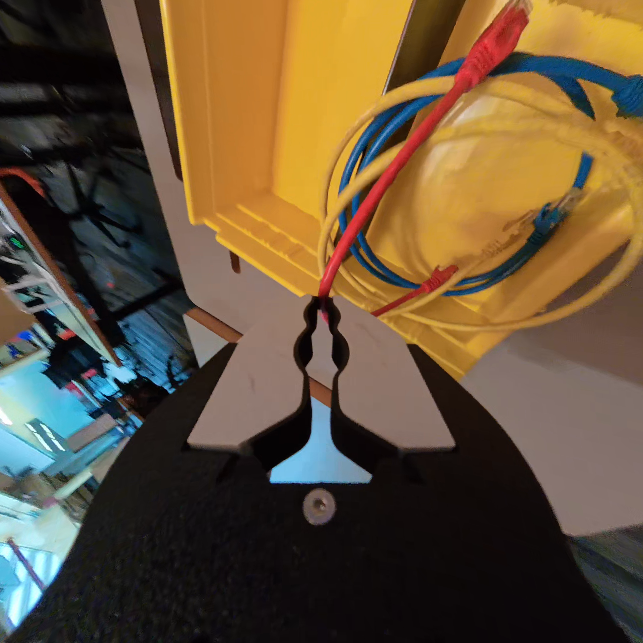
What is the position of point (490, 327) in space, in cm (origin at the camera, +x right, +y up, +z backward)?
(12.5, -0.5, -20.0)

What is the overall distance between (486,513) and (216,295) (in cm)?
53.9

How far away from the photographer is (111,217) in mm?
2220

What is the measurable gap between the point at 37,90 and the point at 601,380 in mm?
2989

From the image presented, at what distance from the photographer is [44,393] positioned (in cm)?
439.3

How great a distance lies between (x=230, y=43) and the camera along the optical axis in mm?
196

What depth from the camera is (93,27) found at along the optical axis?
1.234 meters

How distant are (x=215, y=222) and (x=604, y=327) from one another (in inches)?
13.71

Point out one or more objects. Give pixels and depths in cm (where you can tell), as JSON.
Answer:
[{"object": "red plug", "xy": [501, 38], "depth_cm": 10.6}, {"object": "pale counter", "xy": [540, 435], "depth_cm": 29.9}, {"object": "yellow cord", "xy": [334, 163]}, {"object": "blue cord", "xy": [354, 158]}, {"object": "yellow bin", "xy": [313, 115], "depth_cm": 24.5}, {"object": "red ethernet cord", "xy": [389, 181]}]

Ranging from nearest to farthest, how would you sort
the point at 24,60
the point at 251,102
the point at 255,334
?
the point at 255,334
the point at 251,102
the point at 24,60

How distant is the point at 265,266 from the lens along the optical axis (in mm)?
244

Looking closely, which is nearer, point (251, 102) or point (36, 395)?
point (251, 102)

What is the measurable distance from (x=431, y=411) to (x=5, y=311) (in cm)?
189.5

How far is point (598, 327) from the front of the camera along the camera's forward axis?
0.704 ft

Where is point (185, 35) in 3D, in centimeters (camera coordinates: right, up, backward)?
(-8.8, 18.5, -17.4)

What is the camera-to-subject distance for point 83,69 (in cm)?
47.0

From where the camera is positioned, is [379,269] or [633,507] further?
[633,507]

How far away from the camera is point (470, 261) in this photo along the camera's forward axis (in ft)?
0.786
